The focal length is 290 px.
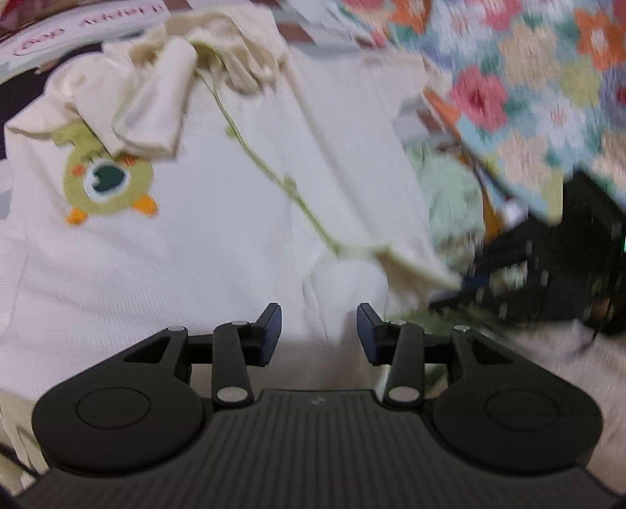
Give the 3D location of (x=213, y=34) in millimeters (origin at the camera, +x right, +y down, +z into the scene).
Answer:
(-124, -255, 275)

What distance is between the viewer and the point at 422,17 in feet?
1.793

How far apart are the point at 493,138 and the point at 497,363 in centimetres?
65.7

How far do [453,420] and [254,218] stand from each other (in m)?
0.238

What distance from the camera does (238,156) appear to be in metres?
0.287

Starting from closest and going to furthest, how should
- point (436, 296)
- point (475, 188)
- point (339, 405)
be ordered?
point (339, 405)
point (436, 296)
point (475, 188)

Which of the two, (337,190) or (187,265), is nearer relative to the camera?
(187,265)

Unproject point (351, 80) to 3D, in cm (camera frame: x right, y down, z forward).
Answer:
(6.4, -28.6, 45.7)

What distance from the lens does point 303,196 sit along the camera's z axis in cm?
30.0

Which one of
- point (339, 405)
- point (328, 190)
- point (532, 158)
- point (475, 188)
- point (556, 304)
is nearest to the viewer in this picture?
point (339, 405)

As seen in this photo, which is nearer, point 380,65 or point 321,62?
point 321,62

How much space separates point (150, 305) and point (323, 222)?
7.08 inches

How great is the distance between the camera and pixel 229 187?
26.8 cm

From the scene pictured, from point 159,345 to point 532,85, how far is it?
0.748 meters

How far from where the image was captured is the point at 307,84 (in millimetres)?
395

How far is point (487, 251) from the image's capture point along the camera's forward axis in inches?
10.50

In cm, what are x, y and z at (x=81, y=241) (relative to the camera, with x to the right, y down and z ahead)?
(-18.8, -0.1, 18.0)

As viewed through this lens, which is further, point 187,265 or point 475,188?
point 475,188

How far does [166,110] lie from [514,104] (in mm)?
669

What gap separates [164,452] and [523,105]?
746mm

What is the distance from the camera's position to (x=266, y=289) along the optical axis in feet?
0.776

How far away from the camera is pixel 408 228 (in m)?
0.330

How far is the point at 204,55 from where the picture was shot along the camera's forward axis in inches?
10.95
